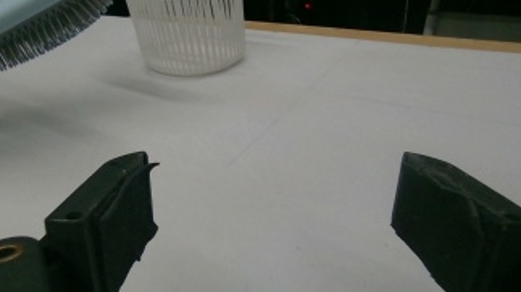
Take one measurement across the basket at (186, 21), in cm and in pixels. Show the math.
Real size ≈ 11.8 cm
Opposite edges: (133, 24), (244, 24)
Size in pixels = 244 - 133 = 111 px
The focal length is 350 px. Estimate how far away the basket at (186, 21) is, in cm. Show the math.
Depth = focal length · real size / size in pixels = 350 · 11.8 / 111 = 37.2 cm
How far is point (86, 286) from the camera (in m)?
0.071
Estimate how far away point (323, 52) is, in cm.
40.7
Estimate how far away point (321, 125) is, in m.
0.277
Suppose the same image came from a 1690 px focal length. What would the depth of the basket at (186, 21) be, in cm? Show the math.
Depth = focal length · real size / size in pixels = 1690 · 11.8 / 111 = 179.7 cm
